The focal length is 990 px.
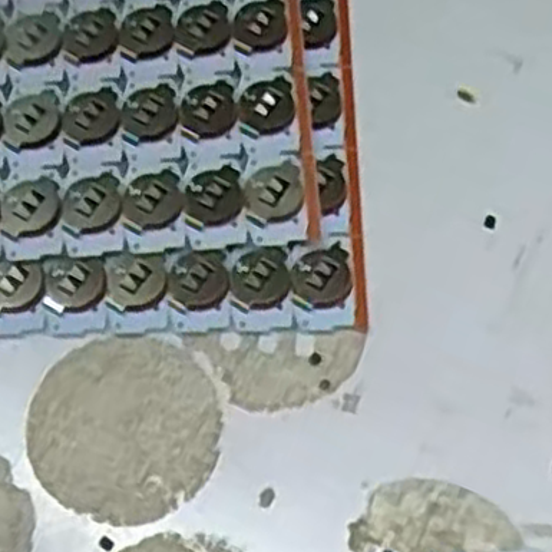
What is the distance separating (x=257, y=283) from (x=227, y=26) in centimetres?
8.8

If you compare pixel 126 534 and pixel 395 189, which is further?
pixel 395 189

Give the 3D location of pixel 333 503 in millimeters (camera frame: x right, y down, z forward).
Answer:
(16, 63, 274)

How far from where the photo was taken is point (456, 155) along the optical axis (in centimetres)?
31.7

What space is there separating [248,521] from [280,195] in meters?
0.095

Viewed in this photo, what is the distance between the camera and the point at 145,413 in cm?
28.3

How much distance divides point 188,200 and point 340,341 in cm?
6.2

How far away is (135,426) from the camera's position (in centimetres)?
28.1

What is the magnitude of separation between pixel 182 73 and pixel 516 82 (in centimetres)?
10.8

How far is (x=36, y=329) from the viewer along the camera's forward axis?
29.0cm

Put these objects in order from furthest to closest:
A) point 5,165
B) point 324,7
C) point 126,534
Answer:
point 324,7, point 5,165, point 126,534

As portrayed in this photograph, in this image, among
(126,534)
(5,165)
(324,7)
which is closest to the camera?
(126,534)

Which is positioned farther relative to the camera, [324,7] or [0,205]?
[324,7]

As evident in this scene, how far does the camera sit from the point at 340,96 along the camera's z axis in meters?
0.321

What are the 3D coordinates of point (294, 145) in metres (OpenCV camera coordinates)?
(0.006, -0.040, 0.310)

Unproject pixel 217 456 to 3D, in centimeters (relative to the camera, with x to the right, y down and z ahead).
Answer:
(-1.7, 5.1, 27.9)

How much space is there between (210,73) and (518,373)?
0.434 ft

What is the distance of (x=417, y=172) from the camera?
0.314 m

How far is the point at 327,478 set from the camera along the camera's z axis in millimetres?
277

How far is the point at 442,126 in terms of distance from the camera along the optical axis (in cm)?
32.1

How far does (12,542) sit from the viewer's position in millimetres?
268

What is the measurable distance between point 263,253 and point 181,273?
0.082ft

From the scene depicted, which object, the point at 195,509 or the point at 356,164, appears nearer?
the point at 195,509
